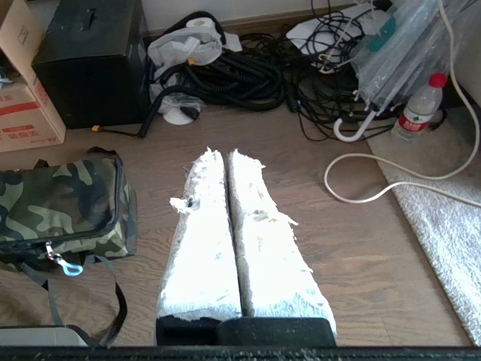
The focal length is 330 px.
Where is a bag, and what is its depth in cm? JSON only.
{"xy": [55, 219], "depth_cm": 67.6}
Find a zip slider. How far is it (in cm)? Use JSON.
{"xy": [73, 270], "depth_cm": 75.5}
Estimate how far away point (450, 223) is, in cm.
77.0
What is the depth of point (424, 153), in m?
0.88
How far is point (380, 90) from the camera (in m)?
0.79
